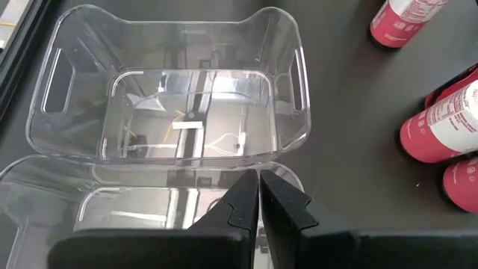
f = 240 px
Operator: Is the pinkish-red can at <460, 175> on the gripper's right or left side?
Robot: Looks like right.
Operator: how far ahead of the gripper tips is the red cola can at <438, 134> along its axis
(in centimeters) No need to be exact.
Robot: Roughly 16 cm.
Operator: How far sideways must you move the gripper to be aligned with the red cola can at <438, 134> (centimeters)? No need to be exact.
Robot: Probably 21 cm to the right.
Operator: Depth of the pinkish-red can at <460, 175> from the viewer (centimeters)? No need to be exact.
Robot: Around 28 cm.
